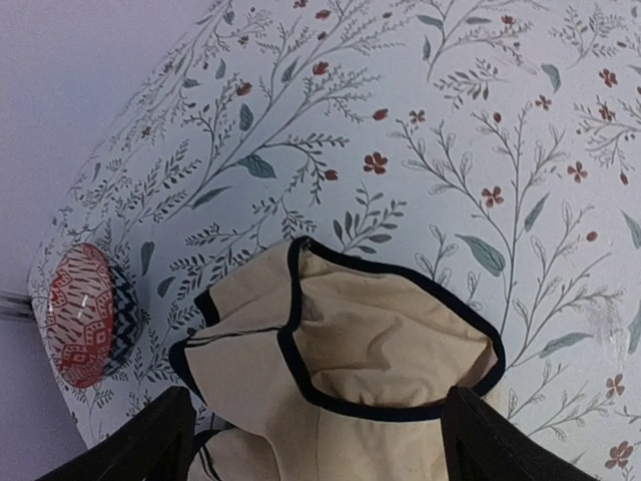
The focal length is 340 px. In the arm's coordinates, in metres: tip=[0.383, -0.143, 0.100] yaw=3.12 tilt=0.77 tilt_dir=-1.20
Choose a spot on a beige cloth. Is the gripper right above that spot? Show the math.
Beige cloth: at (335, 353)
Going straight down, the gripper lands at: (375, 370)
Error right in the image ≈ -0.023 m
Error up in the image ≈ 0.010 m
Image right, in the arm's axes = (cos(yaw), sin(yaw)) = (cos(3.12), sin(3.12)) = (-1.000, 0.022)
Image up, in the arm's axes = (-sin(yaw), cos(yaw)) = (-0.022, -1.000)
Move = error right × image right + error up × image up = -0.023 × (-1.000, 0.022) + 0.010 × (-0.022, -1.000) = (0.023, -0.011) m
Target = tip + move = (0.383, -0.143) + (0.023, -0.011) = (0.406, -0.154) m
Distance to move = √(0.023² + (-0.011)²) = 0.025 m
Lined up (within 0.02 m)? 0.025 ≥ 0.02, so no
